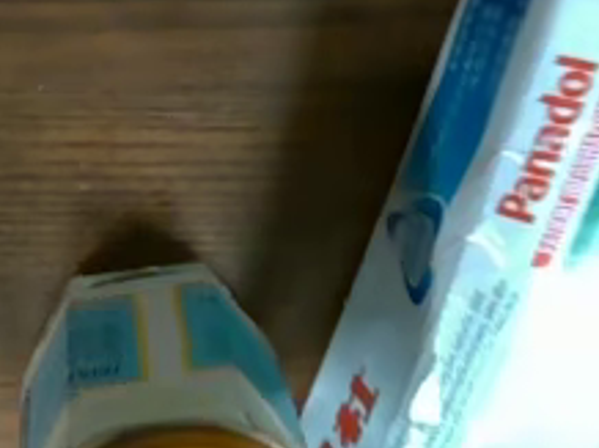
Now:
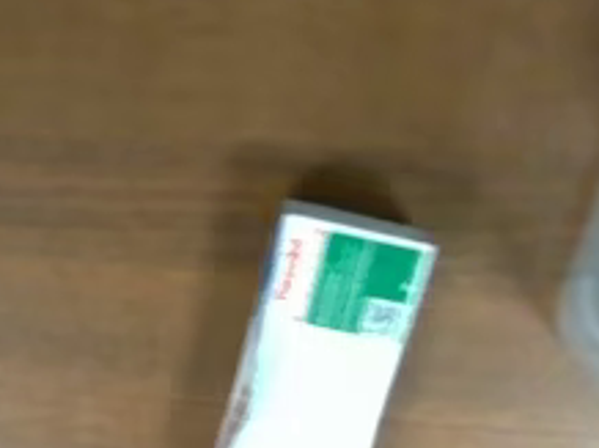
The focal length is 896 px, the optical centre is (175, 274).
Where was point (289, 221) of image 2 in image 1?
[563, 8]
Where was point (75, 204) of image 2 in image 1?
out of view
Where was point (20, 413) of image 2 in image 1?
out of view
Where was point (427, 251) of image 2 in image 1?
out of view
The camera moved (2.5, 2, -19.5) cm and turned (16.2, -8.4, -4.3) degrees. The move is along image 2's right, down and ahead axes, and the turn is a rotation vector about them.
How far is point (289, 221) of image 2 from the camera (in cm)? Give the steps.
In image 1: (563, 8)
Lens distortion: small
Corrected for the turn = (563, 8) rotated by (-16.2, 8.4, 4.3) degrees = (722, 294)
Shift in x = 722 - 289 = 433 px
Pixels from centre = 722 - 175 = 547 px
Depth = (focal length · move right - pixels from centre · move ahead) / shift = (896 · 2.5 - 547 · (-19.5)) / 433 = (2240 - (-10666.5)) / 433 = 12906.5 / 433 = 29.8 cm
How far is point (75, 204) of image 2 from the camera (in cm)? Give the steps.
In image 1: out of view, so can't triangulate
Estimated depth ≈ 33.1 cm
